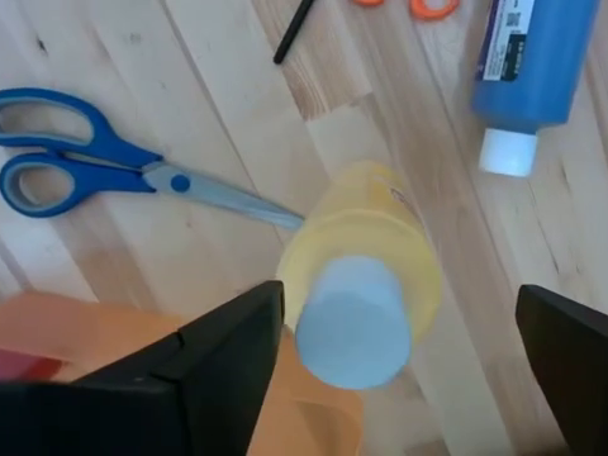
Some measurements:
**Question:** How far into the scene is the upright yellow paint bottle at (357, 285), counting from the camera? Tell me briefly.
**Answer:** It's roughly 9.8 centimetres from the lens.

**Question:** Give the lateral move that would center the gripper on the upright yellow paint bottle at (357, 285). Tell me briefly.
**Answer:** It's 1.2 centimetres to the left.

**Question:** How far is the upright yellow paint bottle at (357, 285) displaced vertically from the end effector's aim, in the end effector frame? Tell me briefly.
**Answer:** Jog 0.9 centimetres up.

